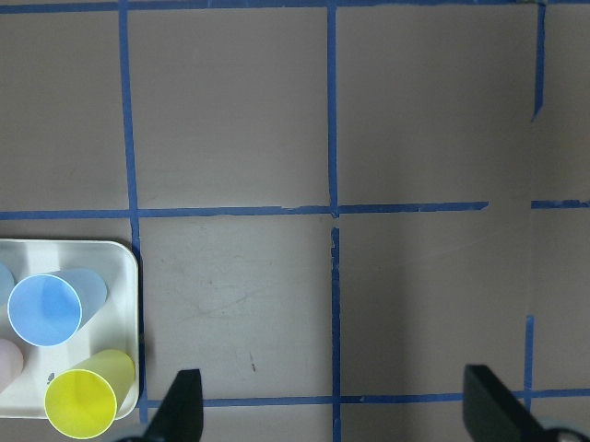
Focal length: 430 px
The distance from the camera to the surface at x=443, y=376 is 0.533 m.
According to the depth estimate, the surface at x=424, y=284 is 0.521 m from the camera.
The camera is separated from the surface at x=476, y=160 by 0.508 m.
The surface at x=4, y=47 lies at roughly 0.487 m from the camera.
